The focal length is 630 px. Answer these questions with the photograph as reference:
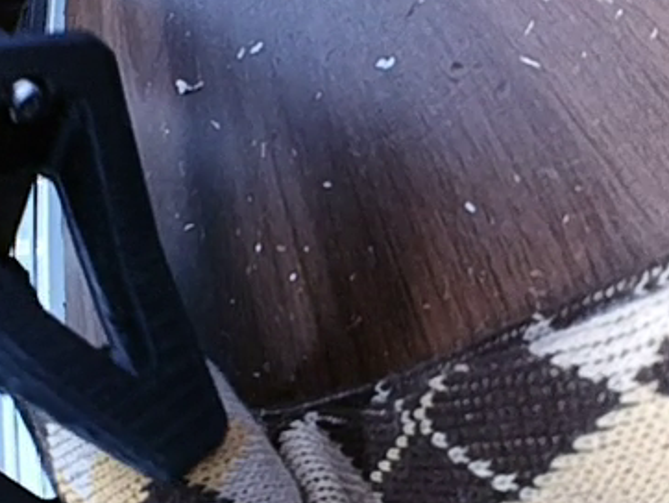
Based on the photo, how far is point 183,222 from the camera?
166 millimetres

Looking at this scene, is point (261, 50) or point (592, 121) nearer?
point (592, 121)

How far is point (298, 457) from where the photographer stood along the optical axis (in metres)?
0.093

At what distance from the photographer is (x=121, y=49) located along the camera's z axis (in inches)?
9.22

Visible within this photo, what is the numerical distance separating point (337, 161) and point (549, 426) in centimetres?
7.6

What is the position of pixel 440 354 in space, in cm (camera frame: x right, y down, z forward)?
(1.7, 1.6, 9.9)

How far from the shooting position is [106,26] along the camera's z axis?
256 mm

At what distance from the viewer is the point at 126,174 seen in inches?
3.84

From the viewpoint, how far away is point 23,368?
71 millimetres

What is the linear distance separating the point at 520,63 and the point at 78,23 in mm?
266

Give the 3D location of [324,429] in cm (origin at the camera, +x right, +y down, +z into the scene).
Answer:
(-0.1, 2.9, 10.0)

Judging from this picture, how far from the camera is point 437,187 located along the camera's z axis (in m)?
0.108

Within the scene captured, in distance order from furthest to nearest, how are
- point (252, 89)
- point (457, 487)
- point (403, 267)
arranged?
point (252, 89) > point (403, 267) > point (457, 487)

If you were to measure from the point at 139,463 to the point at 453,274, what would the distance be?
2.23 inches

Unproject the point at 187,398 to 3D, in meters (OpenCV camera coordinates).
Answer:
(-0.021, 0.021, 0.087)

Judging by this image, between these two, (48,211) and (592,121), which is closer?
(592,121)

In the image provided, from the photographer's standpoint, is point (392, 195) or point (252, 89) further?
point (252, 89)

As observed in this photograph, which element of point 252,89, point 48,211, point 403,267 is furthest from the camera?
point 48,211

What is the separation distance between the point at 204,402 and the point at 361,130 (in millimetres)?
63

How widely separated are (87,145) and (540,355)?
7.5 centimetres

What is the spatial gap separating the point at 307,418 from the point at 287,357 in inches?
0.88

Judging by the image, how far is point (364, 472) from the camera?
0.092 metres

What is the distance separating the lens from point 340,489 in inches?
3.51
